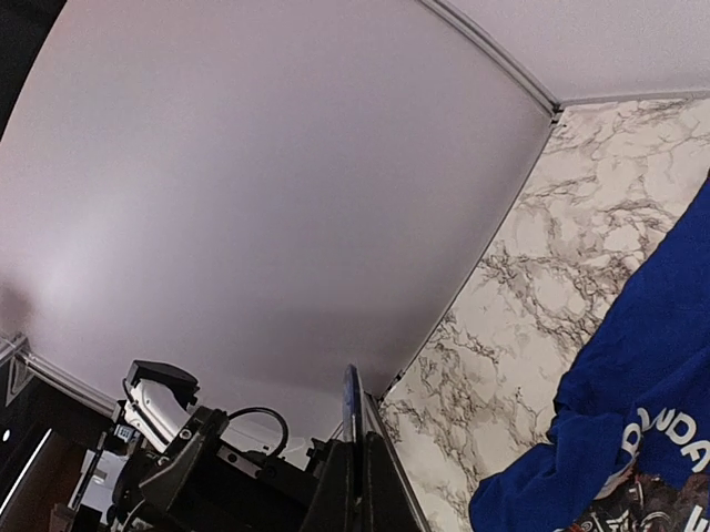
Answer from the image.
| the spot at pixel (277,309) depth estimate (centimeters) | 70.1 |
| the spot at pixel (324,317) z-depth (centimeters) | 72.2 |
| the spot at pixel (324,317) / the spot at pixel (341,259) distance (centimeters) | 11.6 |
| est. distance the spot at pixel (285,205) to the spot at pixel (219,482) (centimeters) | 52.1 |
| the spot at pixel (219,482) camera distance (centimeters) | 19.2 |
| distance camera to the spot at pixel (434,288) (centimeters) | 74.6 |
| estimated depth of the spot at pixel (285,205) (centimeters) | 65.8 |
